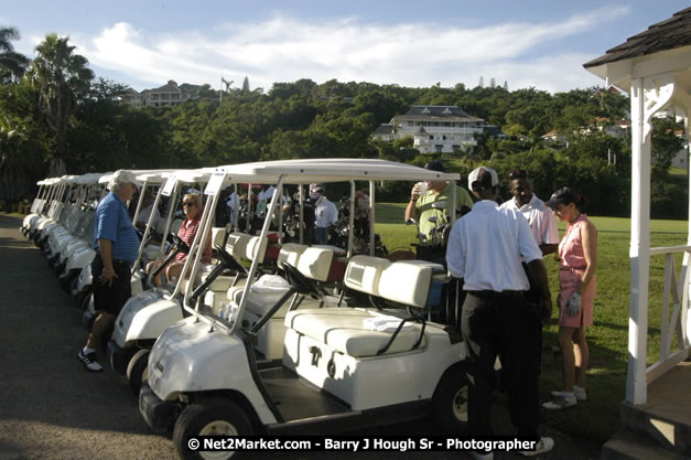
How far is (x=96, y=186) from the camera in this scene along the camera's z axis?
12188 mm

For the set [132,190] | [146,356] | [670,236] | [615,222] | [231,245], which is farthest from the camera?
[615,222]

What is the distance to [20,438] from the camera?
4.21 meters

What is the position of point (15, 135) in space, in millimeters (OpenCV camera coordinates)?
(-19099, -5493, 35750)

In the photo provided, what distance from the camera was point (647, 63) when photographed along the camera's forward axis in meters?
4.04

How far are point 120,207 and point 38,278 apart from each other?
6.47 meters

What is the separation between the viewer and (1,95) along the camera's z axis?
40.1 metres

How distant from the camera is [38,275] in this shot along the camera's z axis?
11.4 m

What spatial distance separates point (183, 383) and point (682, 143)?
76145mm

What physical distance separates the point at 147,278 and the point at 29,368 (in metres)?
1.37

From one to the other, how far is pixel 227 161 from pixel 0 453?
51248 millimetres

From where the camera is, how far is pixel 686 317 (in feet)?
19.1

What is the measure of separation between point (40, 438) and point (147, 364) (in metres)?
0.93

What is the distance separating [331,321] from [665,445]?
228 cm

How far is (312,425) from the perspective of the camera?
12.4 feet

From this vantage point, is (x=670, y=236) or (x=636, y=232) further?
(x=670, y=236)

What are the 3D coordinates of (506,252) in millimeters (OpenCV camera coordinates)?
(1004, 137, 3848)

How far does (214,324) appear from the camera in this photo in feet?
13.7

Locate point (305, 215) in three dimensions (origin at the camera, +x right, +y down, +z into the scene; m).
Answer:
(-0.79, -0.29, 12.34)

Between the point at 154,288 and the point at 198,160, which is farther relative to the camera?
the point at 198,160

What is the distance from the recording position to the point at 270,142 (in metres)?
62.1

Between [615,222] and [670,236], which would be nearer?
[670,236]

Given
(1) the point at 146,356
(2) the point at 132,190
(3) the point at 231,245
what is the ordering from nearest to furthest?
1. (1) the point at 146,356
2. (2) the point at 132,190
3. (3) the point at 231,245
